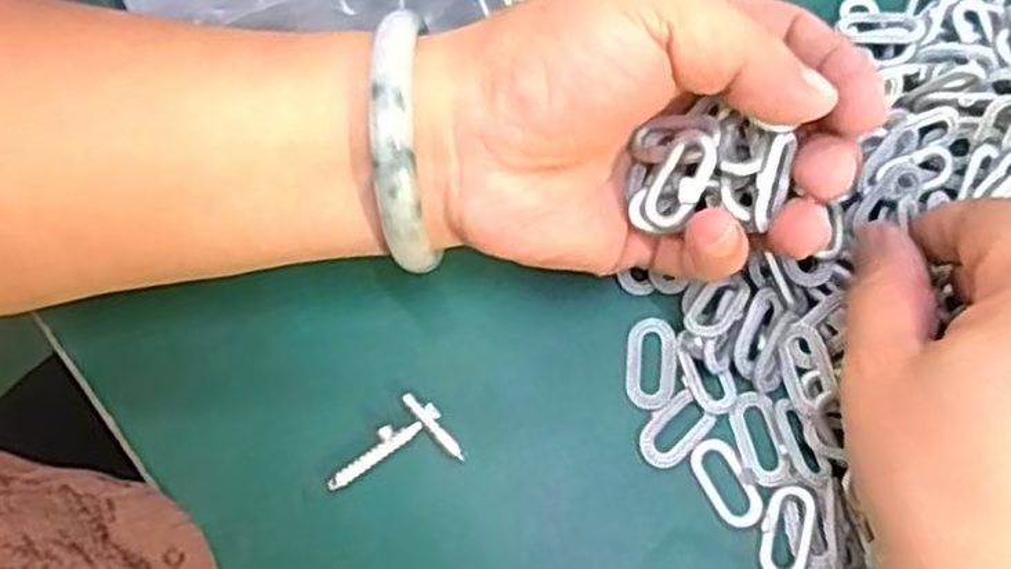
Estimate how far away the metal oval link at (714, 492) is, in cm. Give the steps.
Opposite edges: (701, 442), (751, 526)
Physical size ≈ 2.8 cm
Size in the image = √((751 - 701)² + (526 - 442)²) = 98 px
Focal length ≈ 940 px
Distance = focal length × physical size / size in the image = 940 × 2.8 / 98 = 26.9 cm
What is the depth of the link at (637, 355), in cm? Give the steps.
Opposite edges: (653, 317), (649, 410)
Physical size ≈ 2.8 cm
Size in the image = √((653 - 649)² + (410 - 317)²) = 93 px
Distance = focal length × physical size / size in the image = 940 × 2.8 / 93 = 28.3 cm
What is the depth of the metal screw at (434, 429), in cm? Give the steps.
Opposite edges: (407, 393), (464, 461)
Physical size ≈ 2.6 cm
Size in the image = √((464 - 407)² + (461 - 393)²) = 89 px
Distance = focal length × physical size / size in the image = 940 × 2.6 / 89 = 27.5 cm
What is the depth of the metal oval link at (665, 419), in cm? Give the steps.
Opposite edges: (693, 400), (640, 454)
Physical size ≈ 2.2 cm
Size in the image = √((693 - 640)² + (454 - 400)²) = 76 px
Distance = focal length × physical size / size in the image = 940 × 2.2 / 76 = 27.2 cm
